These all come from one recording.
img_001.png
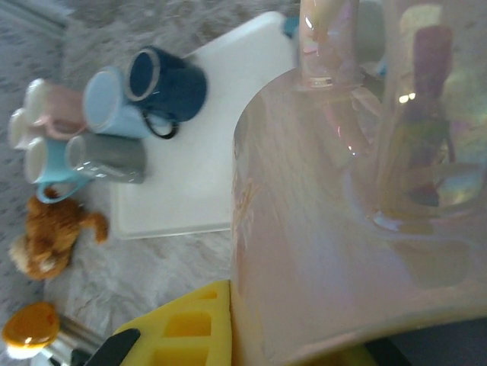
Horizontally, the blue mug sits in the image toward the left.
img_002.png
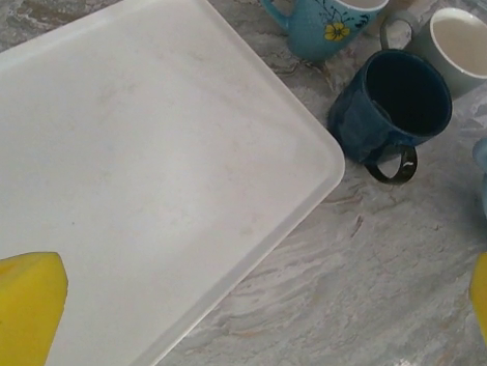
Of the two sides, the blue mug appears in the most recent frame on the right.
